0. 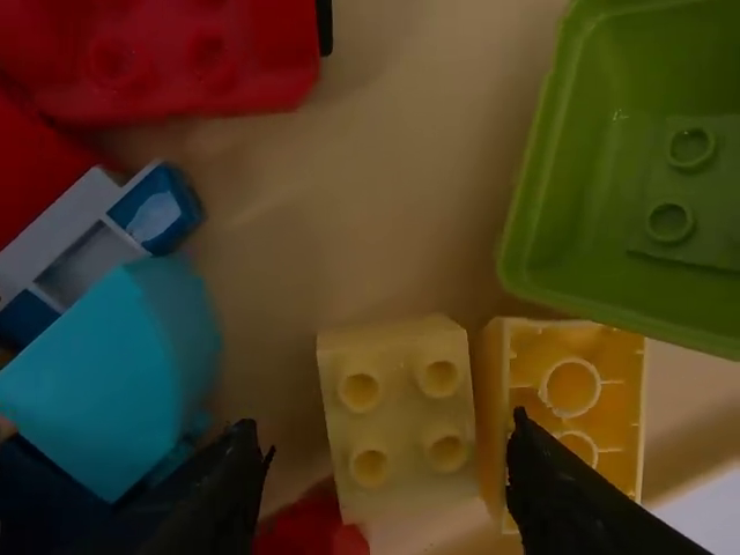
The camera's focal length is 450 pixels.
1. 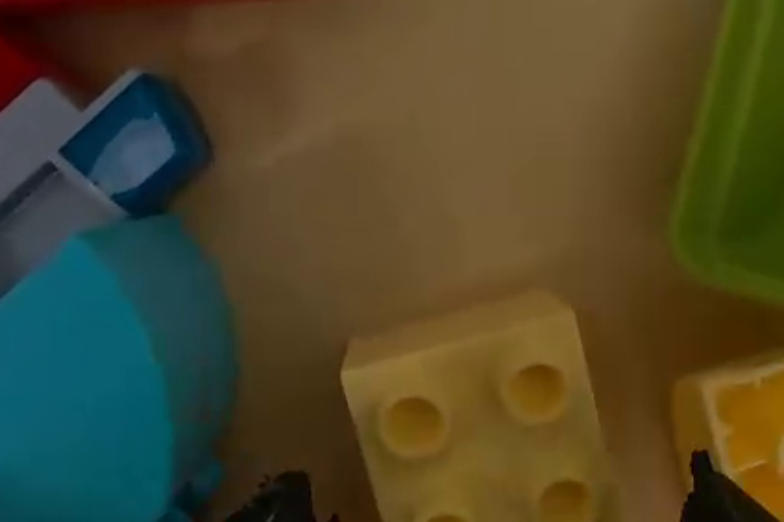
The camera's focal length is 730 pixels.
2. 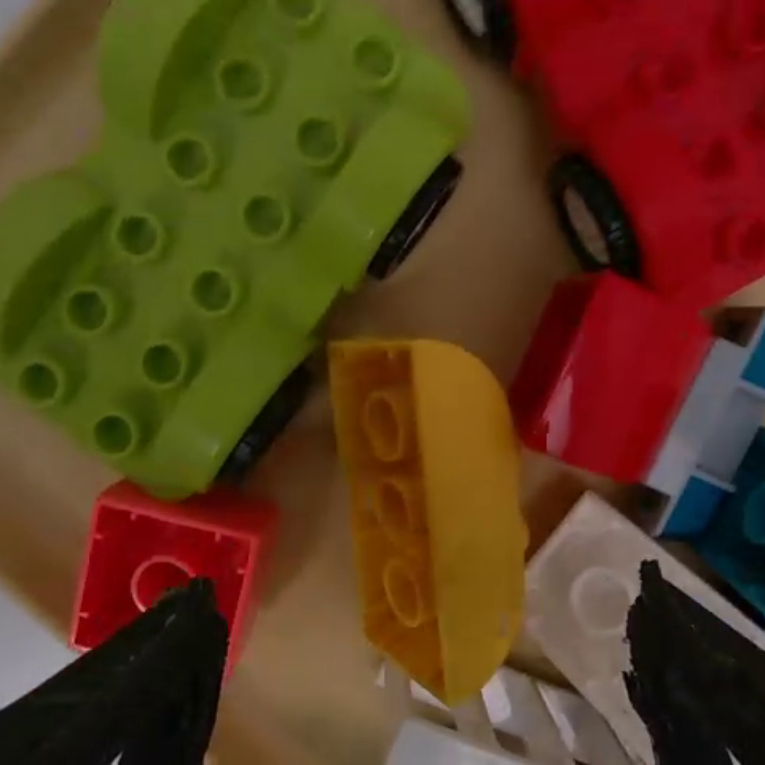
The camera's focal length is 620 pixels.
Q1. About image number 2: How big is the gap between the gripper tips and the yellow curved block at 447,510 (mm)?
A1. 17mm

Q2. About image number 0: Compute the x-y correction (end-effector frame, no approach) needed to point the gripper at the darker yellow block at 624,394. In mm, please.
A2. 56mm to the right and 4mm up

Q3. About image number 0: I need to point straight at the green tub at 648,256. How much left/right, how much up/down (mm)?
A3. 62mm to the right and 32mm up

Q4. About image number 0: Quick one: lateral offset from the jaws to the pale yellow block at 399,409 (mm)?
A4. 4mm to the right

